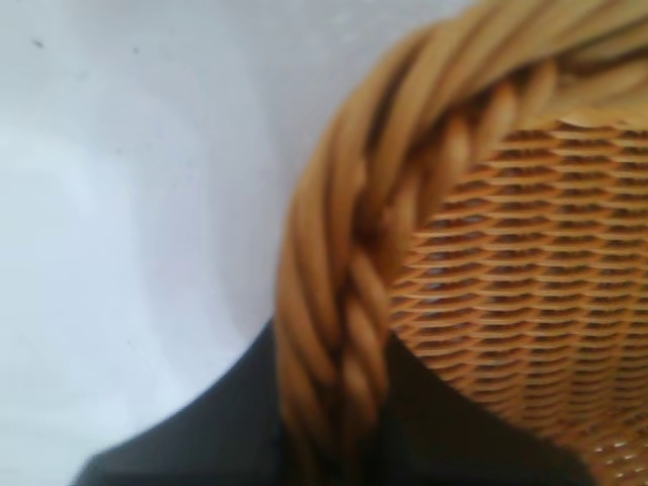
Please identify which of the spot at pixel (63, 253) and the spot at pixel (525, 246) is nearest the camera. Answer: spot at pixel (63, 253)
The spot at pixel (585, 241) or the spot at pixel (146, 142), farther from camera? Answer: spot at pixel (585, 241)
Am I right that the spot at pixel (180, 173) is closer to the camera than the spot at pixel (564, 253), or not? Yes or no? Answer: yes
